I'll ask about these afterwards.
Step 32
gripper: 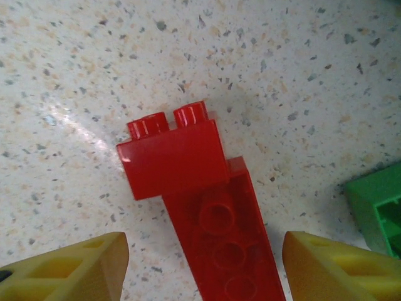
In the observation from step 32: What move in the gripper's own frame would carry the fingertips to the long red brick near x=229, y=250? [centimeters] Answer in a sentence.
Shift 0.9 cm to the right, 0.2 cm down and 0.1 cm back.

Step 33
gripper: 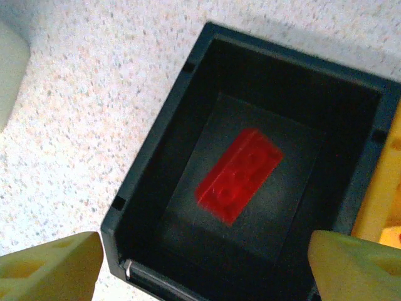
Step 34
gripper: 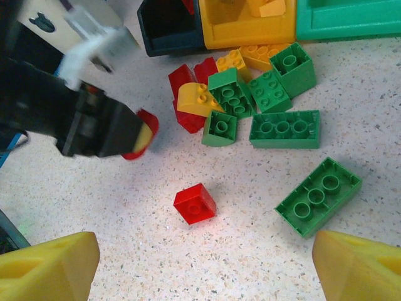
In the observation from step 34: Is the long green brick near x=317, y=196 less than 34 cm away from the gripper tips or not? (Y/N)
Y

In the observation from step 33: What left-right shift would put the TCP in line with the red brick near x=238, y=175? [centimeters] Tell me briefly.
Maybe 2.5 cm to the right.

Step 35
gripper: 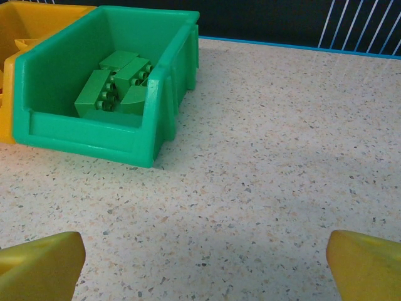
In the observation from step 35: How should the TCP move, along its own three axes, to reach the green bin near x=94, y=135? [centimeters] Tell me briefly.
8.5 cm to the left, 0.0 cm up and 10.9 cm forward.

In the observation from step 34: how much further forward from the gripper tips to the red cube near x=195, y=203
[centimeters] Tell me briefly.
About 12.8 cm, forward only.

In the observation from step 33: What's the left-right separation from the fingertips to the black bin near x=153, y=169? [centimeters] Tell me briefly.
Estimate: 3.1 cm to the left.

